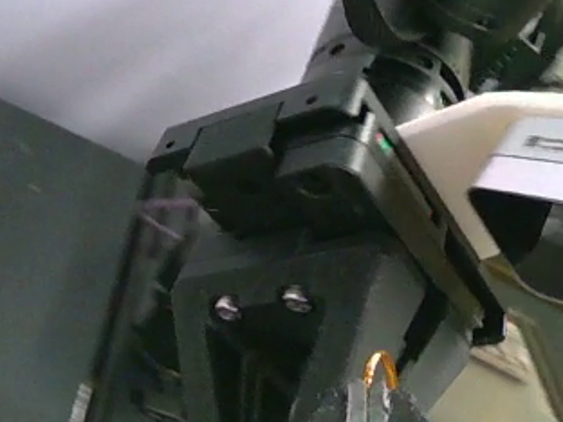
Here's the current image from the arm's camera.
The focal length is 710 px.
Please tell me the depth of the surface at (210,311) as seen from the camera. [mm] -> 179 millimeters
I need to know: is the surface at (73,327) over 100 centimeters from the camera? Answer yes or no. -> no
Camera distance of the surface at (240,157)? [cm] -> 16.5 centimeters
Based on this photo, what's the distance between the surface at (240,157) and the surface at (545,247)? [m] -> 0.071 meters
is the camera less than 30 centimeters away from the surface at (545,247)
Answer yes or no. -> yes
